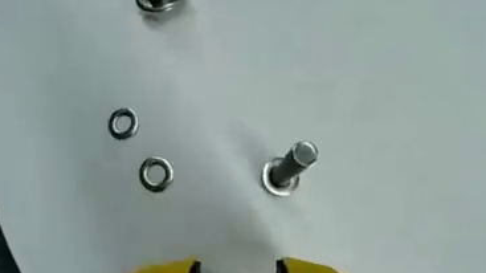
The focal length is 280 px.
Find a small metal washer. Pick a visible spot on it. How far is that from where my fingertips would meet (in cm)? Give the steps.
Where the fingertips would meet: pixel (250, 251), depth ≈ 12.8 cm
Small metal washer: pixel (150, 184), depth ≈ 14.7 cm
Forward = object depth − fingertip depth = 14.7 − 12.8 = 1.9 cm
Right of the fingertips ≈ -5.3 cm
Down from the fingertips ≈ -2.9 cm
Total distance = √(forward² + right² + down²) = √(1.9² + (-5.3)² + (-2.9)²) = 6.3 cm
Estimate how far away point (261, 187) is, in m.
0.147
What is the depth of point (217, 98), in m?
0.162
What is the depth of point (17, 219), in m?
0.141
